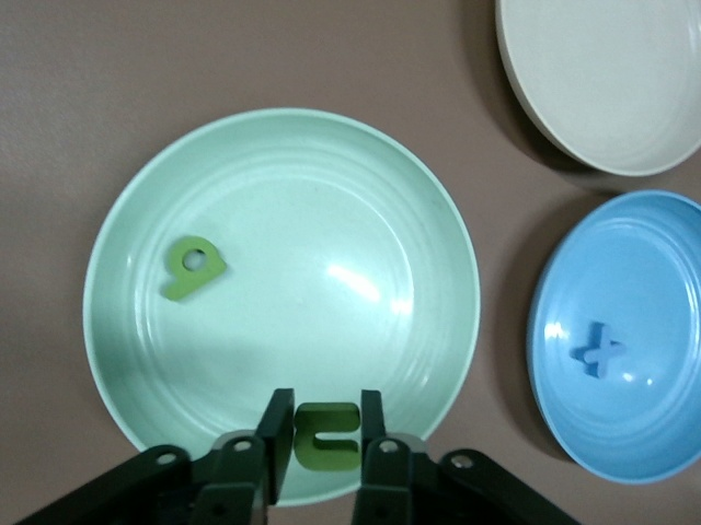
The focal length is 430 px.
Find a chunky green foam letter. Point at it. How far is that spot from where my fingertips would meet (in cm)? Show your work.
Where the fingertips would meet: at (327, 427), depth ~ 16.4 cm
Chunky green foam letter: at (325, 454), depth ~ 15.2 cm
Ahead = object depth - fingertip depth = 15.2 - 16.4 = -1.2 cm
Right of the fingertips ~ 0.0 cm
Down from the fingertips ~ 0.5 cm
Total distance = sqrt(ahead**2 + right**2 + down**2) = sqrt((-1.2)**2 + 0.0**2 + 0.5**2) = 1.3 cm
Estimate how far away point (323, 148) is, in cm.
22.4
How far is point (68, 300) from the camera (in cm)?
20.4
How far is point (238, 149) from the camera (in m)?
0.21
